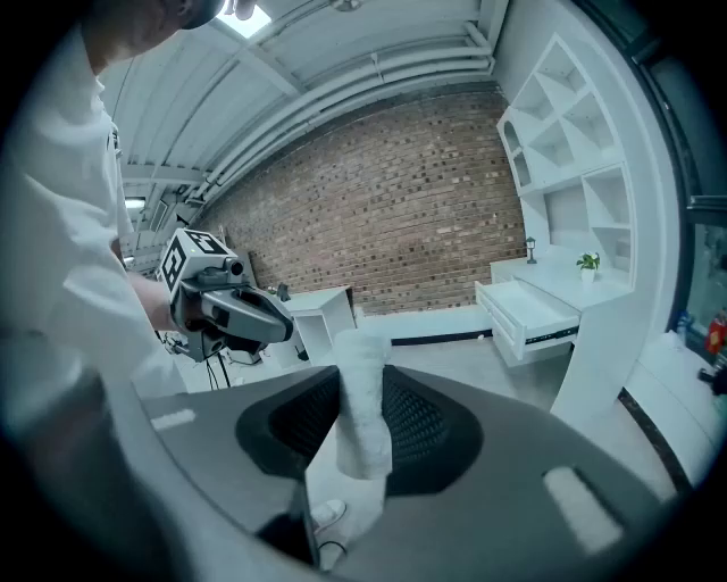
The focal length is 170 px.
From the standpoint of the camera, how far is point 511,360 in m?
1.020

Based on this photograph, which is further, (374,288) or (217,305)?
(374,288)

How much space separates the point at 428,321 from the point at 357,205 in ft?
4.420

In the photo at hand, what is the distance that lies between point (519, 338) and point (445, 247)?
112.3cm

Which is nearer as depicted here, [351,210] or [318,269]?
[351,210]

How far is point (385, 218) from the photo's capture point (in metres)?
1.530

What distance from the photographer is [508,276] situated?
95.0 cm

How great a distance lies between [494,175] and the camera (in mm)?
1122

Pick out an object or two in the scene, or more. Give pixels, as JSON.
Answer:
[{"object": "drawer", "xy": [528, 313]}]

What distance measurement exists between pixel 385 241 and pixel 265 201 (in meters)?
1.632

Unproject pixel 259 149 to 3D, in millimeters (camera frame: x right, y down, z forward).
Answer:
(-1188, -1550, 1459)

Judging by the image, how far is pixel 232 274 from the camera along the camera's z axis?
7.59 inches

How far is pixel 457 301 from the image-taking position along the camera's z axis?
153.0 cm

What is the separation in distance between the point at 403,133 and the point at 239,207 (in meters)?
2.350

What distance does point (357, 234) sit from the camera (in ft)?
5.428

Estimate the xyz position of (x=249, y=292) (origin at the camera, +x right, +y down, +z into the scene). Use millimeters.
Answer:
(-146, 9, 195)

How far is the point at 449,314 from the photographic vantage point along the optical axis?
1.565 meters

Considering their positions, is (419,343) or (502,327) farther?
(419,343)
